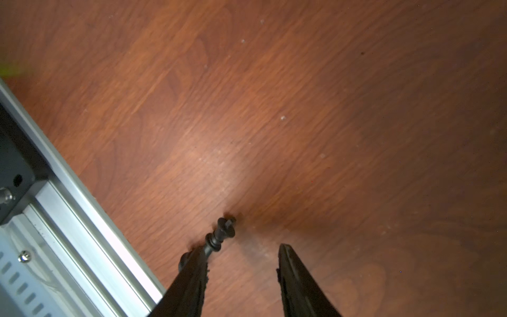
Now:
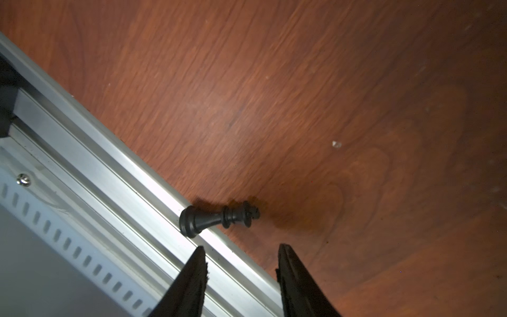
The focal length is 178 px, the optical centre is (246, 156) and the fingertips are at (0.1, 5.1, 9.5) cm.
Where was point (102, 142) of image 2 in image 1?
[104, 229]
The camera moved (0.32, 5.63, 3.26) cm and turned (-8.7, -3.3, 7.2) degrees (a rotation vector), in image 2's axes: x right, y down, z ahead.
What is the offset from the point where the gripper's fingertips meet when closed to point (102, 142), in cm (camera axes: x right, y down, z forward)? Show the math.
Same point in image 1: (104, 229)
Lens distortion: small, but non-square pixels can throw off triangulation
Estimated depth ≈ 12.0 cm
Right of the camera = (x − centre x) × depth / focal length = (102 − 246) × 12.0 / 178 = -9.7 cm
Down from the camera = (y − centre y) × depth / focal length = (142 − 156) × 12.0 / 178 = -0.9 cm
From the fingertips = (right, down, depth) − fingertips = (-9.7, -0.9, 12.0) − (0.1, 5.1, 9.5) = (-9.8, -6.0, 2.5) cm
Between the fingers? no
